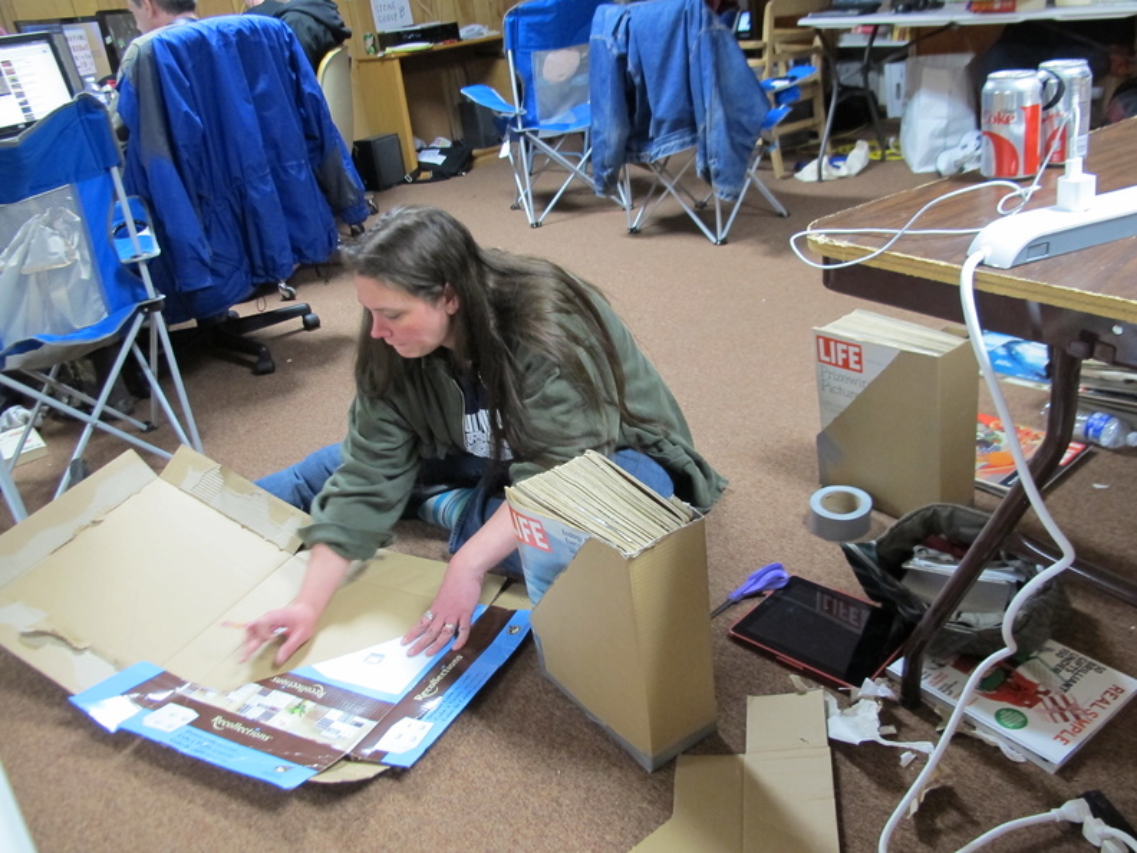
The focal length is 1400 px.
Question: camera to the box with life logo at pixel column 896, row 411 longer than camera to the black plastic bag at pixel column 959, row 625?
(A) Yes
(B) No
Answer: A

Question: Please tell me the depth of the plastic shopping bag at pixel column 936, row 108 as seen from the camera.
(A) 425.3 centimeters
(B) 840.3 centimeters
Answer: A

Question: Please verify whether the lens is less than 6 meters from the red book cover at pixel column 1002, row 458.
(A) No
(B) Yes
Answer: B

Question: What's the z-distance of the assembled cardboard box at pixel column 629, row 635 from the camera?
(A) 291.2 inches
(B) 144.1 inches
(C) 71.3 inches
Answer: C

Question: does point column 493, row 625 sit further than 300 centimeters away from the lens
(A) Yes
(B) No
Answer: B

